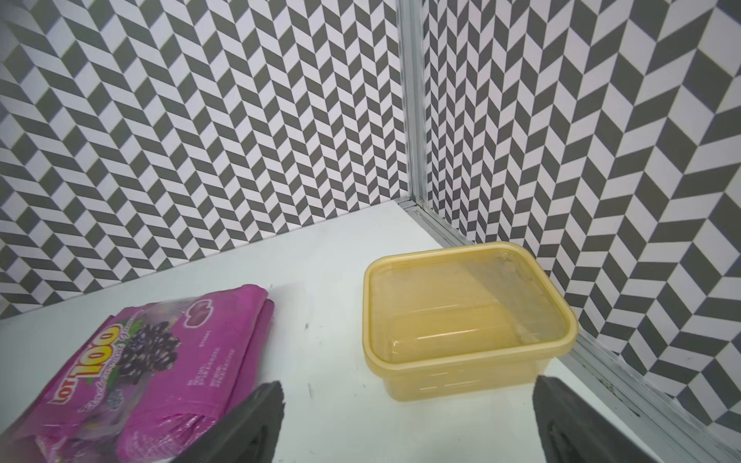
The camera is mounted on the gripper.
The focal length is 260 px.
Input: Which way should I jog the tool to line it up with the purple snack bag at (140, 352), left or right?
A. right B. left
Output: B
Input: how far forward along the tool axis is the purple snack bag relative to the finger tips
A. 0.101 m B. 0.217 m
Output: A
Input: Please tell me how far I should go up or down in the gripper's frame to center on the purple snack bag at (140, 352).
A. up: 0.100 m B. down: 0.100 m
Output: B
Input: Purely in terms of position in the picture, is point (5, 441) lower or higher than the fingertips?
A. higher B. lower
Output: B
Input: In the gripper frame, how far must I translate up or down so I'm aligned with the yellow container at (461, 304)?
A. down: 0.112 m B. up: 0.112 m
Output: A
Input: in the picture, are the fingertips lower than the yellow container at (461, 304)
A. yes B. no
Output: A
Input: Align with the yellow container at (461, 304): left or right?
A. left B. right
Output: B
